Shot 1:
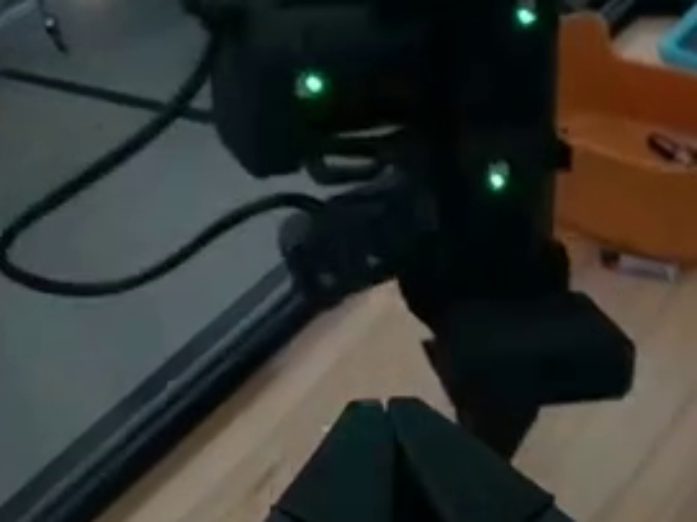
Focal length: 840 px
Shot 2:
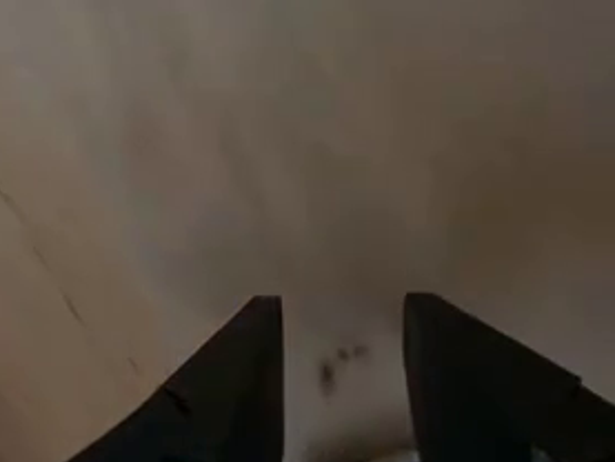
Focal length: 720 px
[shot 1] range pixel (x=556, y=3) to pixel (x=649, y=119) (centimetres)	33.1
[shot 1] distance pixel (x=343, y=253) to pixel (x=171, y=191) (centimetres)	223.7
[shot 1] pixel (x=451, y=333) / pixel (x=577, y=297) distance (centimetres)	4.8
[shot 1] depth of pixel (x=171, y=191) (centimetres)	248.4
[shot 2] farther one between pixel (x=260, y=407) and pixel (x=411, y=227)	pixel (x=411, y=227)
